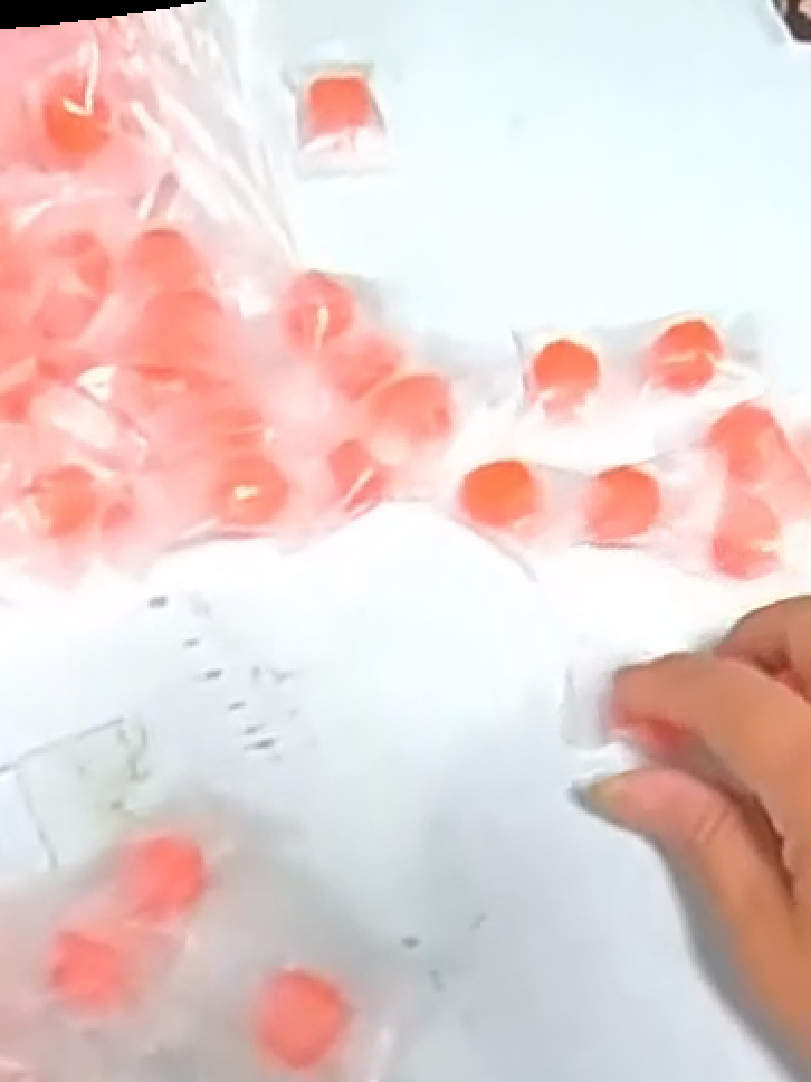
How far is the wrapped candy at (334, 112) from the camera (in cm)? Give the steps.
Edges: (339, 63), (339, 174)
Real size ≈ 3.5 cm
Apparent size = 174 - 63 = 111 px
Focal length ≈ 1550 px
Distance = focal length · real size / apparent size = 1550 · 3.5 / 111 = 48.9 cm
